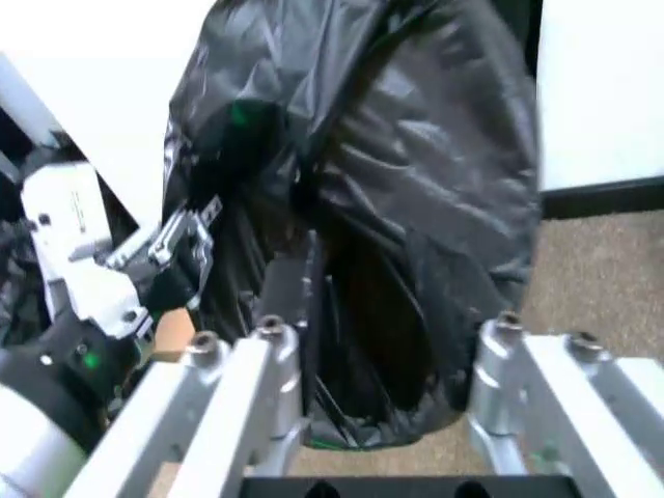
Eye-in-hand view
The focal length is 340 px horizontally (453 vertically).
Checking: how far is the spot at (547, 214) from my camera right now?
Approximately 59.0 centimeters
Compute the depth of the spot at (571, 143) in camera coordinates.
Approximately 51.1 centimeters
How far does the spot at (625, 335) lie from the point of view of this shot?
Approximately 47.0 centimeters
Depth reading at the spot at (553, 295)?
Approximately 53.4 centimeters
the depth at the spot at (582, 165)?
Approximately 52.6 centimeters
